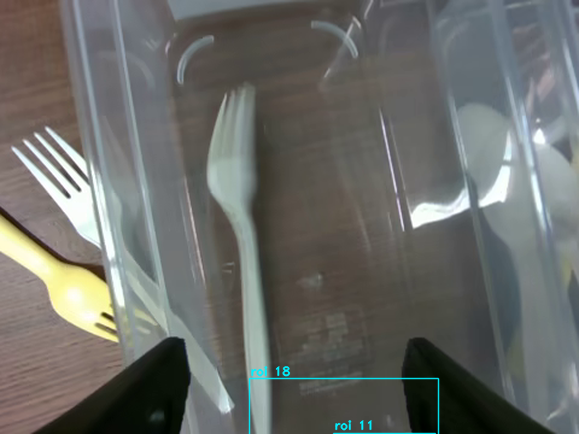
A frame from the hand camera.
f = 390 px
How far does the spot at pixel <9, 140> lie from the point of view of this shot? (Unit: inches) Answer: I'd estimate 8.1 in.
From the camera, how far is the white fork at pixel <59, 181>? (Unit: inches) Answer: Looks like 8.1 in.
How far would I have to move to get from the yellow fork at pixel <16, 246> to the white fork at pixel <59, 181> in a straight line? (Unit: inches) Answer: approx 1.5 in
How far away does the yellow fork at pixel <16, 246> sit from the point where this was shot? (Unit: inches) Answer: 7.9 in.
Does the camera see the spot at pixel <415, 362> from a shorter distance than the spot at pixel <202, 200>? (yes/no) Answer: yes
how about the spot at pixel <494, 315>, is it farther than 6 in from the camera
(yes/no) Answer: yes
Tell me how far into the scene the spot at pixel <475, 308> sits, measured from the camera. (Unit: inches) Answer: It's roughly 8.6 in from the lens.
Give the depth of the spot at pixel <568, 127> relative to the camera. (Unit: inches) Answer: The spot at pixel <568, 127> sits about 8.2 in away.
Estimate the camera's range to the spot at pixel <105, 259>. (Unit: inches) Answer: 7.7 in or so.
